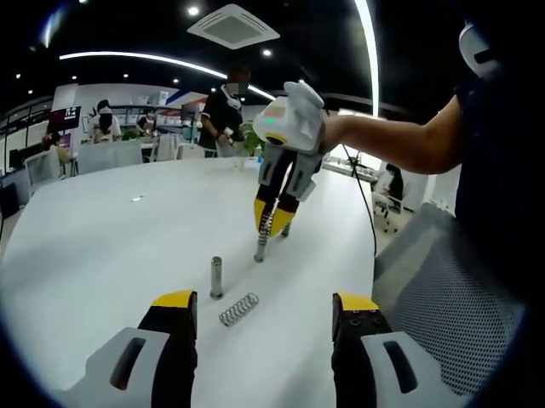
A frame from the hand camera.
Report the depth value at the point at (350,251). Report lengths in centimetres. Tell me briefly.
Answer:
35.1 cm or so.
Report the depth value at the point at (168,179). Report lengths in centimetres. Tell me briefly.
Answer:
62.3 cm or so.
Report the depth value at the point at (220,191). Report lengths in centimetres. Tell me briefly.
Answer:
58.1 cm or so.
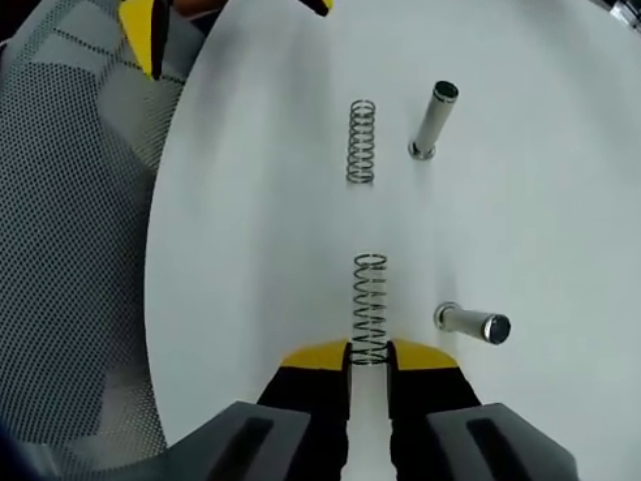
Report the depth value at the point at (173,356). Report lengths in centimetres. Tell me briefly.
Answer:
15.0 cm or so.
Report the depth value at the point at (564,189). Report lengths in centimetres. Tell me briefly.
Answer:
13.6 cm or so.
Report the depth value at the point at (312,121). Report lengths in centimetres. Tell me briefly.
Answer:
16.7 cm or so.
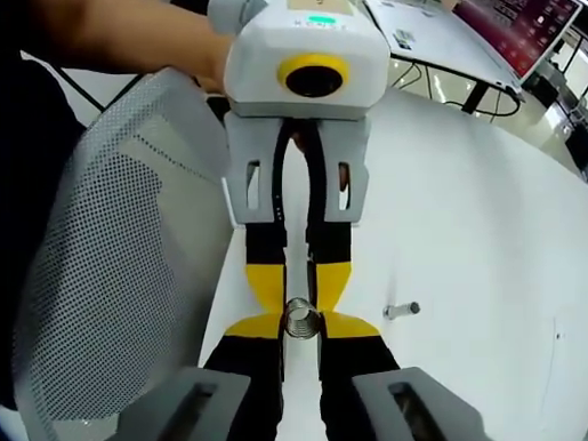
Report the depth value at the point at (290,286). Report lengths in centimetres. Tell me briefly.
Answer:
25.0 cm or so.
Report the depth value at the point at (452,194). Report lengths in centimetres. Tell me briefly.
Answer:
30.8 cm or so.
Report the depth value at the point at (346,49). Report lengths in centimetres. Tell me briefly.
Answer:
6.7 cm or so.
